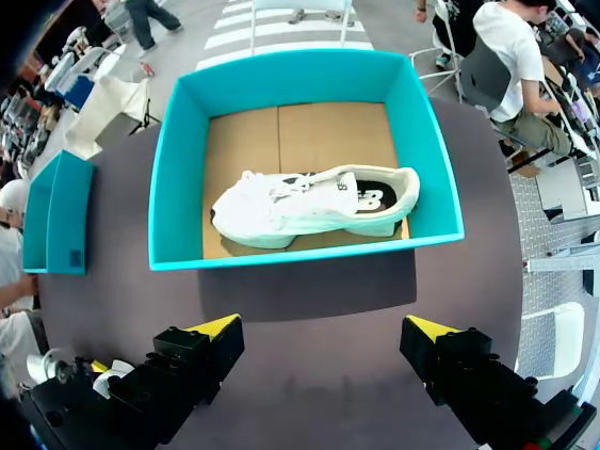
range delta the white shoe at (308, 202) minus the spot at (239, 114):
-5.1 inches
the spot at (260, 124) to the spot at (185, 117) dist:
5.6 inches
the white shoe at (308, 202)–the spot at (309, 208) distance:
0.5 inches
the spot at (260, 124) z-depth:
15.3 inches
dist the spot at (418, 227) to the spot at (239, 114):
15.3 inches
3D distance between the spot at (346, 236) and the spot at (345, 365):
8.7 inches
